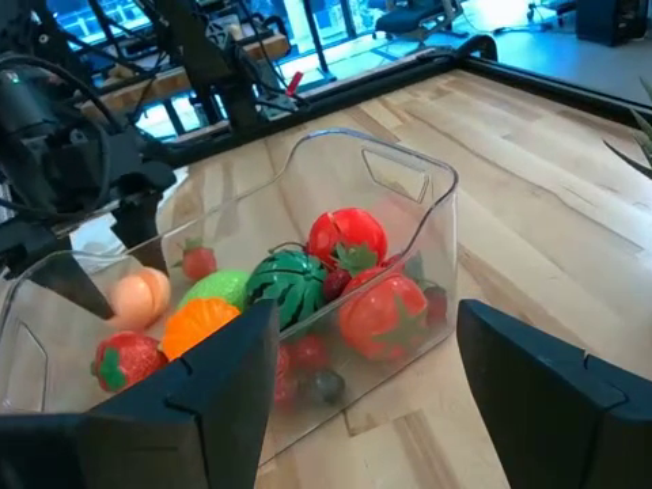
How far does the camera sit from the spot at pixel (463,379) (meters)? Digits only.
0.256
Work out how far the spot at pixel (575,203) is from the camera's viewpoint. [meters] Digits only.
0.360
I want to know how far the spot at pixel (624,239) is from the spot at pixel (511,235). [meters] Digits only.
0.077
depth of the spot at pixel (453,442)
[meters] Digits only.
0.228
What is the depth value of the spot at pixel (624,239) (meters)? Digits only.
0.311
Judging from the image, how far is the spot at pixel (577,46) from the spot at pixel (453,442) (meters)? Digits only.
4.001
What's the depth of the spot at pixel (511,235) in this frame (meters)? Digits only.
0.349
